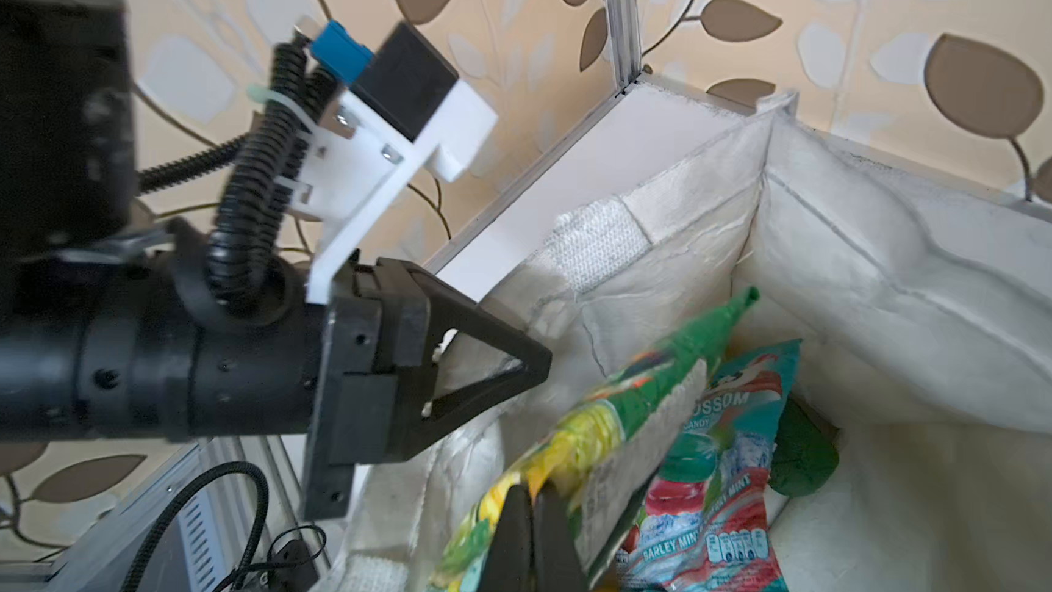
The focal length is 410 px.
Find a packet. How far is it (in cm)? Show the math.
Pixel: (610, 440)
Edge pixels: (548, 434), (626, 508)
Span in the image = √((626 − 548)² + (508 − 434)²) = 108 px
Actual span ≈ 2.5 cm
Distance from the camera = focal length × actual span / span in the image = 410 × 2.5 / 108 = 9.5 cm
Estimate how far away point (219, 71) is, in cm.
37.2
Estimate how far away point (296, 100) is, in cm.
13.3
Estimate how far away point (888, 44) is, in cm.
42.8
